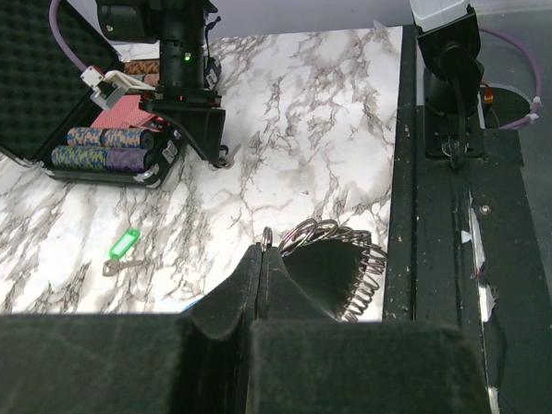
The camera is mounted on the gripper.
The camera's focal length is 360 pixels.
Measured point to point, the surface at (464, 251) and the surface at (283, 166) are 25.5 centimeters apart.
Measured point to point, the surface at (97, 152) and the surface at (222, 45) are 37.1 centimeters apart.
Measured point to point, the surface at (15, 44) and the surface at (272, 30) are 48.0 centimeters apart.
